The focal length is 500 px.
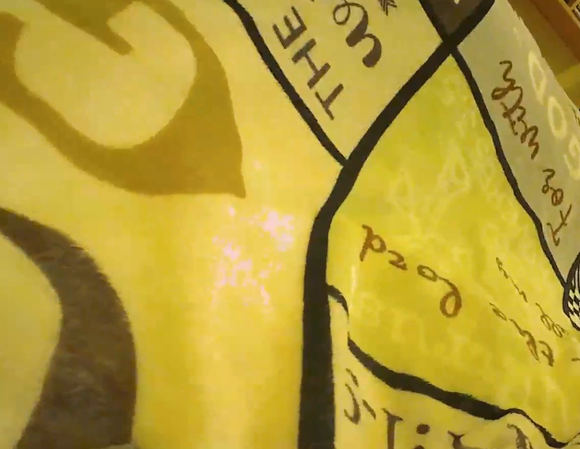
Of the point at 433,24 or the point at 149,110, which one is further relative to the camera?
the point at 433,24

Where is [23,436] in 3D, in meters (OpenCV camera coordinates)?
(-0.052, 0.039, 0.087)

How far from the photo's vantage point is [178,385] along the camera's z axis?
4.91 inches

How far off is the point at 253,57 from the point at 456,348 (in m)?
0.194

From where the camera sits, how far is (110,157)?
177 millimetres

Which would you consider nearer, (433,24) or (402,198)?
(402,198)

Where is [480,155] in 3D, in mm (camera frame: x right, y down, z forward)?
(163, -62, 430)

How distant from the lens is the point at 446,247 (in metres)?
0.363

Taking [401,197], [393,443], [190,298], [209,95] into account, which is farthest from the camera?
[401,197]

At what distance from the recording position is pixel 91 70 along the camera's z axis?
195 mm

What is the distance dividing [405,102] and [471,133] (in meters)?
0.081

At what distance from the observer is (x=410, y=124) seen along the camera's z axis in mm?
378

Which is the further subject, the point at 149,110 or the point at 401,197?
the point at 401,197

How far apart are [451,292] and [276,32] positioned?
18.9cm

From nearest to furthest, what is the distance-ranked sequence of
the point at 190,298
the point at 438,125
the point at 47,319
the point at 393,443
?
the point at 47,319 < the point at 190,298 < the point at 393,443 < the point at 438,125

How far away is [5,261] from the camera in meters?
0.115

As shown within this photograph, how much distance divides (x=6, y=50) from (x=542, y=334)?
0.357 meters

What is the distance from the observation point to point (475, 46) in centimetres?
43.0

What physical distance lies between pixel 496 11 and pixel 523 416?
1.220ft

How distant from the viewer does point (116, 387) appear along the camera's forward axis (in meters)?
0.111

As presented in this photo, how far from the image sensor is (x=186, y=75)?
235 mm

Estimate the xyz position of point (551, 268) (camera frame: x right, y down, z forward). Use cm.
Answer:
(26.4, 3.9, 48.6)
